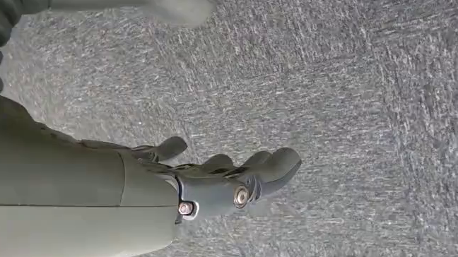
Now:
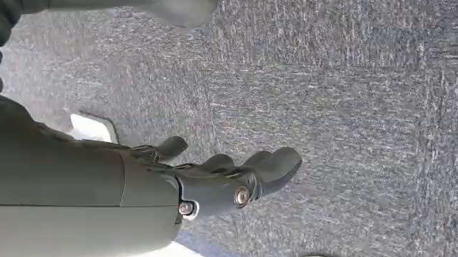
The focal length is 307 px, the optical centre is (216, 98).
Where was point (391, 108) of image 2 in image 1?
[355, 92]
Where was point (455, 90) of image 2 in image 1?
[403, 61]
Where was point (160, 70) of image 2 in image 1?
[133, 117]
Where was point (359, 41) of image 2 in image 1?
[308, 39]
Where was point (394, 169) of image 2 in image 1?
[376, 151]
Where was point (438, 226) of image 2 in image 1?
[433, 195]
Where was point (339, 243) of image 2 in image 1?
[350, 242]
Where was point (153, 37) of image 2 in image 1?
[121, 86]
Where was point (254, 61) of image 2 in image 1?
[221, 83]
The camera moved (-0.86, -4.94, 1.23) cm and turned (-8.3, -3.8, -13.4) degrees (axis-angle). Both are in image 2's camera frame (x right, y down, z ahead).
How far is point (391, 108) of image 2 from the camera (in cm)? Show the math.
Same point in image 1: (355, 92)
Lens distortion: small
With the camera's turn undone = (355, 92) rotated by (8.3, 3.8, 13.4) degrees = (384, 83)
Shift in y = 83 - 108 = -25 px
Pixels from centre = 83 - 98 = -15 px
Depth = (focal length · move down - pixels from centre · move ahead) / shift = (307 · (-4.94) - (-15) · 1.23) / (-25) = (-1516.58 - (-18.45)) / (-25) = -1498.13 / (-25) = 59.9 cm
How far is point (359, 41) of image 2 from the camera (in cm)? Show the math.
Same point in image 1: (308, 39)
Lens distortion: small
With the camera's turn undone = (308, 39) rotated by (8.3, 3.8, 13.4) degrees = (351, 17)
Shift in y = 17 - 41 = -24 px
Pixels from centre = 17 - 98 = -81 px
Depth = (focal length · move down - pixels from centre · move ahead) / shift = (307 · (-4.94) - (-81) · 1.23) / (-24) = (-1516.58 - (-99.63)) / (-24) = -1416.95 / (-24) = 59.0 cm
